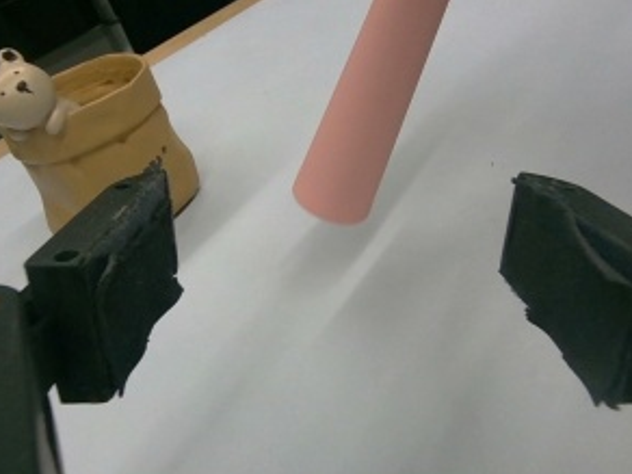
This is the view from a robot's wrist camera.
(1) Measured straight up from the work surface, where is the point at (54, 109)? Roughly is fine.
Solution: 3 inches.
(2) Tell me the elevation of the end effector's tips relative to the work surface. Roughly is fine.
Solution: 3 inches.
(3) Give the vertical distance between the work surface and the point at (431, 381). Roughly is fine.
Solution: 0 inches.
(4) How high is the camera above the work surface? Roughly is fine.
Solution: 6 inches.
